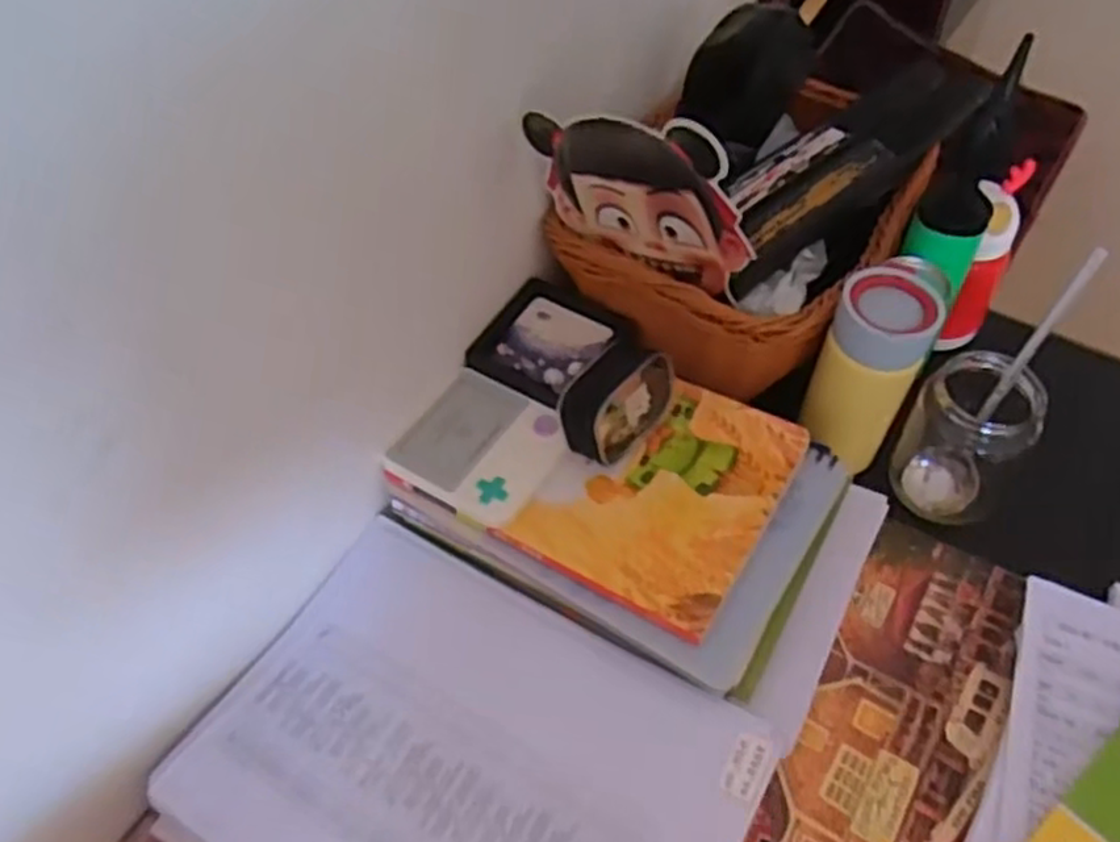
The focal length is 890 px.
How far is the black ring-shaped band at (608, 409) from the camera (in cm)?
59.7
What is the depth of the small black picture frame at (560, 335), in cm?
65.7
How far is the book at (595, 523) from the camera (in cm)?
60.5
